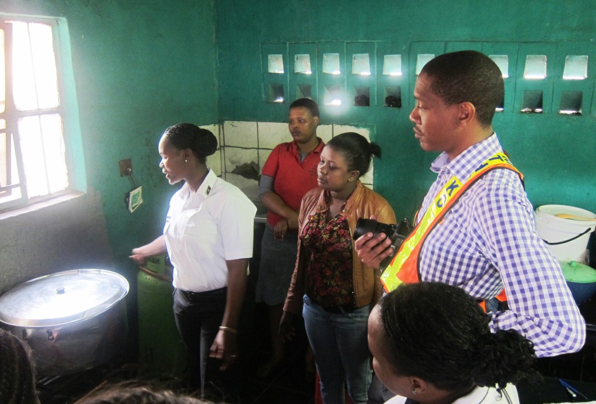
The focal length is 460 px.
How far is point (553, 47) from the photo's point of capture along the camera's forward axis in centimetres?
282

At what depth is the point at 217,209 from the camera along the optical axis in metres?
2.14

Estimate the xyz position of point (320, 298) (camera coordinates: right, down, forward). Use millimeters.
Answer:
(104, 446, 2146)

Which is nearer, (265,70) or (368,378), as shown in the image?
(368,378)

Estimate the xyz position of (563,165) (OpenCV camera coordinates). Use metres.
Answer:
(1.68, -0.23, 2.94)

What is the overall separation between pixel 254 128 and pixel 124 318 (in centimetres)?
194

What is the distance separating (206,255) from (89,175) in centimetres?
114

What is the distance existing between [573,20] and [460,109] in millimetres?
2024

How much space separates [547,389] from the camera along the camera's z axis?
154cm

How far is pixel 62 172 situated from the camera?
2.80 meters

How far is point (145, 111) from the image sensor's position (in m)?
3.20

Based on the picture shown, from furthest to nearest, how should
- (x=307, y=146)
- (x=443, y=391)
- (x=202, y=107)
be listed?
(x=202, y=107), (x=307, y=146), (x=443, y=391)

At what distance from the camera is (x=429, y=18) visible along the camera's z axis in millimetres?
3088

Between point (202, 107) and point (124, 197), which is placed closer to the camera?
point (124, 197)

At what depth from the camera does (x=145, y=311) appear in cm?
288

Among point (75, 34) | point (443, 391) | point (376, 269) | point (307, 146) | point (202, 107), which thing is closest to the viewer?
point (443, 391)

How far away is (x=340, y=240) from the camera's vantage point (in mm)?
2137

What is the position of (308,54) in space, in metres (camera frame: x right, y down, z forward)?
(0.08, -1.12, 3.52)

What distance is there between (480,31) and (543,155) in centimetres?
90

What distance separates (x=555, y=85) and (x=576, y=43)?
255 mm

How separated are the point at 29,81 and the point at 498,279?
2577mm

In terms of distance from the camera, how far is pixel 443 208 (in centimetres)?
129

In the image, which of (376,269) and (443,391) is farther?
(376,269)
